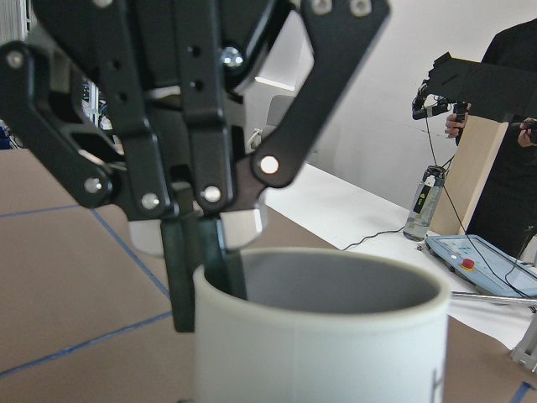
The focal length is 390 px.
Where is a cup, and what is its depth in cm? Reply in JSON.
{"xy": [336, 327], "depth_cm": 10.1}
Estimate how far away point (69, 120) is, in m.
0.136
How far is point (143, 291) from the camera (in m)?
0.622
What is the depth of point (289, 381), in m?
0.103
